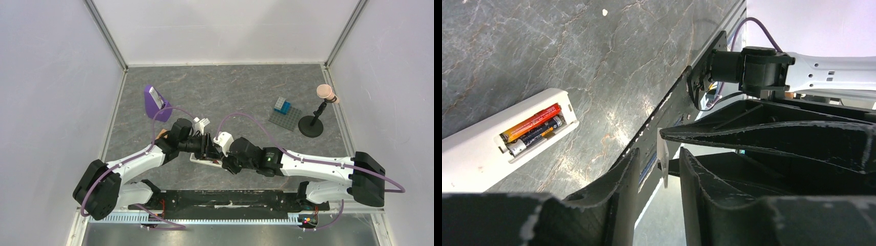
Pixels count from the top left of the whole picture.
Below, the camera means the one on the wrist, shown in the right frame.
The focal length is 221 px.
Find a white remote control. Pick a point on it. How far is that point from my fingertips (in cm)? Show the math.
Where the fingertips would meet: at (659, 152), depth ≈ 14.9 cm
White remote control: at (483, 153), depth ≈ 13.4 cm
Forward = object depth − fingertip depth = 13.4 − 14.9 = -1.5 cm
Right of the fingertips ≈ -10.8 cm
Down from the fingertips ≈ -0.1 cm
Total distance = √(forward² + right² + down²) = √((-1.5)² + (-10.8)² + (-0.1)²) = 10.9 cm
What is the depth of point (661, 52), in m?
0.316
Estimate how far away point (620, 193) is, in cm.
8.4
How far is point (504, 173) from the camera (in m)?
0.147
